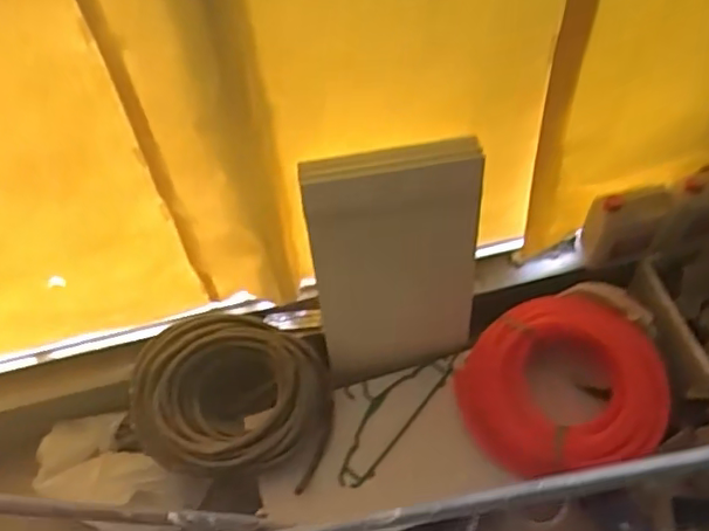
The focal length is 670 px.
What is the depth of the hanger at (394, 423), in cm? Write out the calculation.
Edges: (451, 355), (346, 487)
Physical size ~ 41.3 cm
Size in the image = sqrt((451 - 346)**2 + (487 - 355)**2) = 169 px
Depth = focal length * physical size / size in the image = 670 * 41.3 / 169 = 163.7 cm
